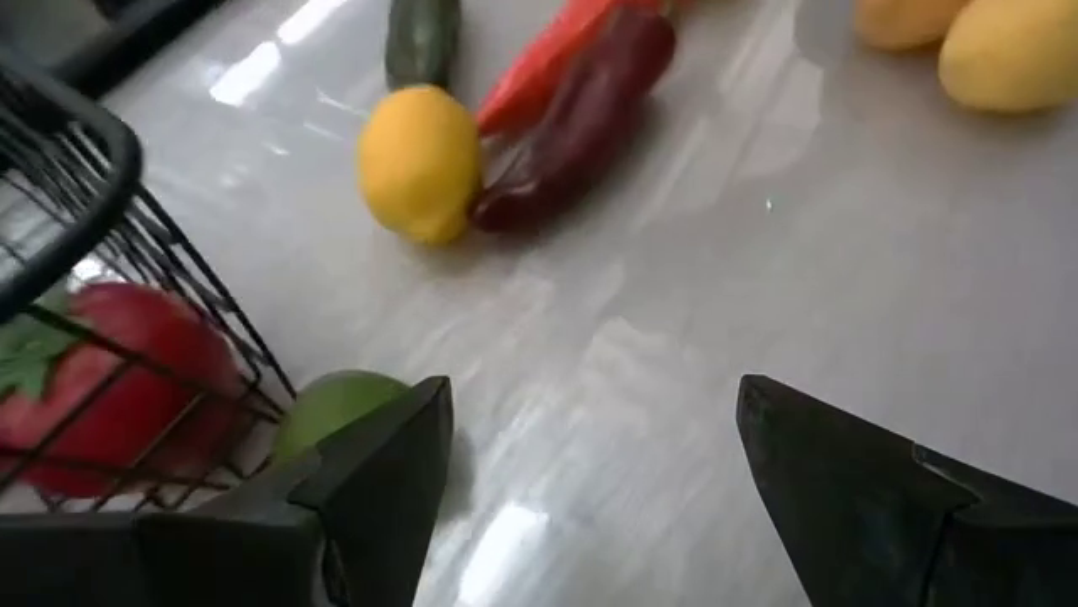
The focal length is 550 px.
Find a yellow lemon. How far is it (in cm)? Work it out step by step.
Pixel: (421, 154)
Endpoints: (359, 164), (480, 164)
Apparent span = 480 - 359 = 121 px
Real span ≈ 4.7 cm
Depth = focal length * real span / apparent span = 550 * 4.7 / 121 = 21.4 cm
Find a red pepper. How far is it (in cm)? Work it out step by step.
Pixel: (585, 132)
Endpoints: (551, 107), (617, 155)
Apparent span = sqrt((617 - 551)^2 + (155 - 107)^2) = 82 px
Real span ≈ 3.5 cm
Depth = focal length * real span / apparent span = 550 * 3.5 / 82 = 23.5 cm
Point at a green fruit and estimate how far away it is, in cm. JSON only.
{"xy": [346, 395], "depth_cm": 17.0}
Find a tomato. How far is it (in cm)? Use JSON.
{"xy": [140, 317], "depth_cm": 17.4}
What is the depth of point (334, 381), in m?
0.176
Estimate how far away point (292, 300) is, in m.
0.239
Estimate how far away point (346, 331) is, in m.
0.227
